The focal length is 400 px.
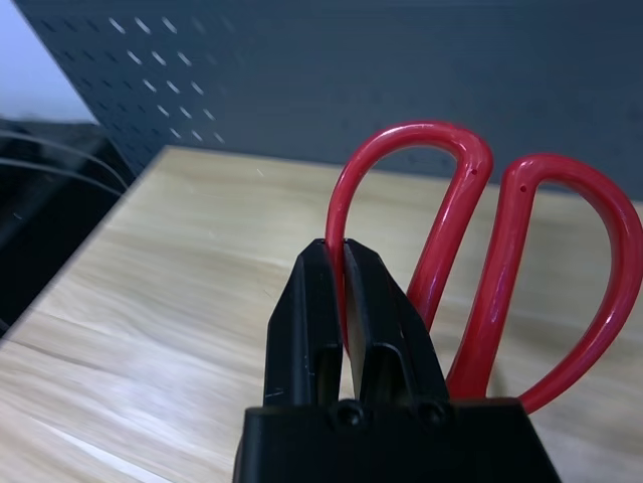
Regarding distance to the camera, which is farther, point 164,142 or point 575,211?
point 164,142

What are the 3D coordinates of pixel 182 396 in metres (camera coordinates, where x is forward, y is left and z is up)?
(0.225, 0.079, -0.087)

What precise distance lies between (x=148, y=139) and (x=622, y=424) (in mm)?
383

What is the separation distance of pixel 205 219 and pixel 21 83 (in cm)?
41.5

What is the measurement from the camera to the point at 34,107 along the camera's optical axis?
0.55 m

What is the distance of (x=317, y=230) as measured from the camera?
0.28m

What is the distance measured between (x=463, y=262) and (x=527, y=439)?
0.19 metres

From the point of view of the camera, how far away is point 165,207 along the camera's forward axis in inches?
12.78

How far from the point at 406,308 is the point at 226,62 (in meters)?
0.23

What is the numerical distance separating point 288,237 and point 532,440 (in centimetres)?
22.7

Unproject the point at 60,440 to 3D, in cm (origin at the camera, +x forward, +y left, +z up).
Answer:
(22.2, 14.7, -11.0)

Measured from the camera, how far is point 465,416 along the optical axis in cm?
6.6

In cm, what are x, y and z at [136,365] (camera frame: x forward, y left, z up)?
(24.3, 11.4, -7.5)

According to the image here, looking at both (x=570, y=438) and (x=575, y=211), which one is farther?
(x=575, y=211)

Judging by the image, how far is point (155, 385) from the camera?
232mm

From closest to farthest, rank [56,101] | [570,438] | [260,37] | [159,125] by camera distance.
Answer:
1. [570,438]
2. [260,37]
3. [159,125]
4. [56,101]

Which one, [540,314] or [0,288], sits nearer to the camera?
[540,314]

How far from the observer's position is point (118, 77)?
310 mm

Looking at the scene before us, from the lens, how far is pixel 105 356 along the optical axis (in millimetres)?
251

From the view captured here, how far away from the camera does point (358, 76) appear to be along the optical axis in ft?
0.78

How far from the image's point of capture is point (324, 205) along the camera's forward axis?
0.941 feet

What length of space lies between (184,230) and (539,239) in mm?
247

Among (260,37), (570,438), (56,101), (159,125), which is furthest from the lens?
(56,101)
